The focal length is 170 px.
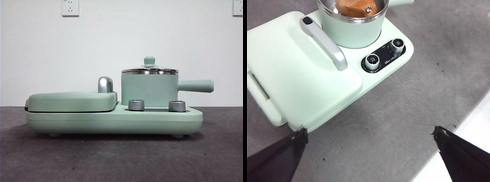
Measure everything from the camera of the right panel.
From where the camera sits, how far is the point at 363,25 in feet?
1.173

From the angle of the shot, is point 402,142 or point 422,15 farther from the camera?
point 422,15

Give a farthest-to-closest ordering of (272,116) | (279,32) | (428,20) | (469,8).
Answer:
(469,8) > (428,20) > (279,32) > (272,116)

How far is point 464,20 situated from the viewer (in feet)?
1.981

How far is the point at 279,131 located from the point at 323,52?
0.198 metres

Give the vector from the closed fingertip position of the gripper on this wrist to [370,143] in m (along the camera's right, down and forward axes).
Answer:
(-0.004, 0.089, 0.268)

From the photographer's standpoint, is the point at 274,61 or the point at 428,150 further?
the point at 428,150

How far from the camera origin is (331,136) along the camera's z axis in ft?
1.269

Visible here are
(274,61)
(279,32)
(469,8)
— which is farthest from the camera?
(469,8)

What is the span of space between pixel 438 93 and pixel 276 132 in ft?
1.344

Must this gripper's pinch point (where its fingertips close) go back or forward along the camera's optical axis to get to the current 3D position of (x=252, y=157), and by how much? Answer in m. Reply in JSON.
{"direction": "back", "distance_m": 0.039}

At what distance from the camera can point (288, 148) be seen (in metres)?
0.098

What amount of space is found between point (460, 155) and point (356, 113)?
33.5 cm

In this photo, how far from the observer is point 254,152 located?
357 mm

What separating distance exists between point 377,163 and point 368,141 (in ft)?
0.162

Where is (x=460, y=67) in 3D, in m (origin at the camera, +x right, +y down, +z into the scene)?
(0.266, -0.071, 0.516)

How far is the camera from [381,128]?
408mm

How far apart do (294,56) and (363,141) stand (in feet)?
0.772

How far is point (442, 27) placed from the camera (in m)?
0.577

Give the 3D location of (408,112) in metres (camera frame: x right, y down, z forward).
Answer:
(0.093, 0.055, 0.434)

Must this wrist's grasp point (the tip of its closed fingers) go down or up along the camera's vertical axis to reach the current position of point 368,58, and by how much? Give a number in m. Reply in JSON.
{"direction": "up", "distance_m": 0.104}

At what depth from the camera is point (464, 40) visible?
56.4 centimetres

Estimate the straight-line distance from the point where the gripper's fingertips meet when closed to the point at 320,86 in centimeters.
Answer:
24.0

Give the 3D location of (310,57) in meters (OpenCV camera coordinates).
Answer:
(-0.127, -0.070, 0.361)

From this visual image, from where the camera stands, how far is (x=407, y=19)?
1.880 ft

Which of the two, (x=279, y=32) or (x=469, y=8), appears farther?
(x=469, y=8)

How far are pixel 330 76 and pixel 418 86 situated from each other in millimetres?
243
